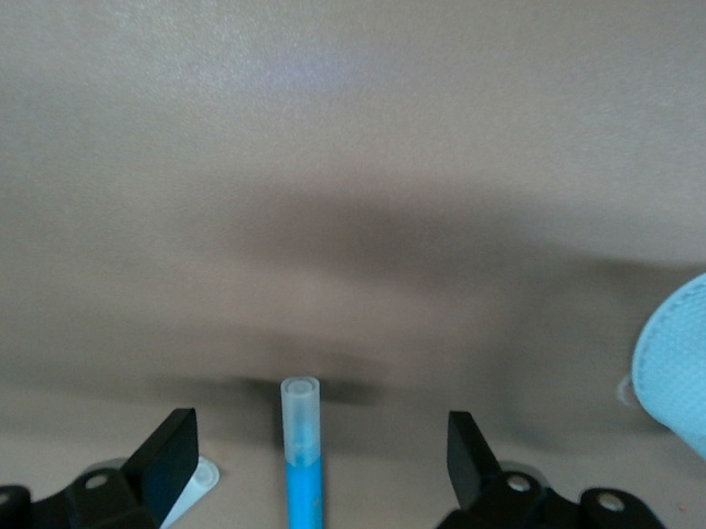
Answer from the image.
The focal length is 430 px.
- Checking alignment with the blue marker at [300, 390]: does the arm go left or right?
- Left!
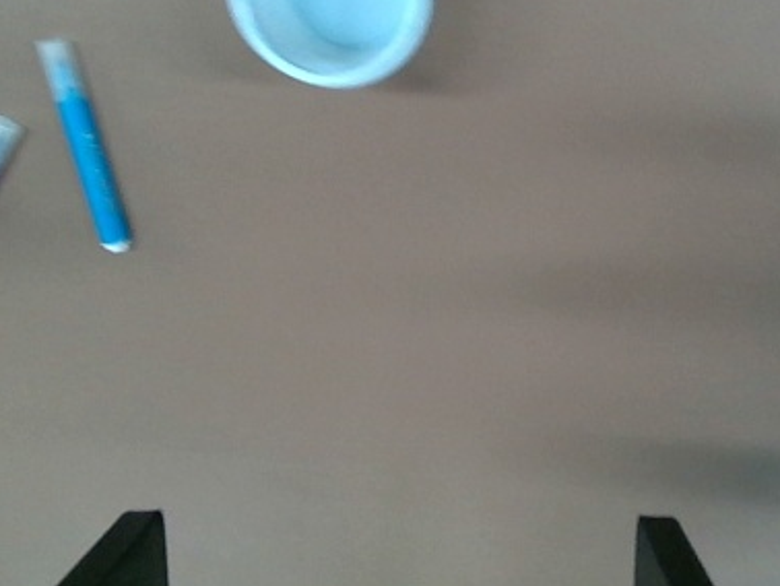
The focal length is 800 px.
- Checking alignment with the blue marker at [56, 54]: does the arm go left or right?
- Left!
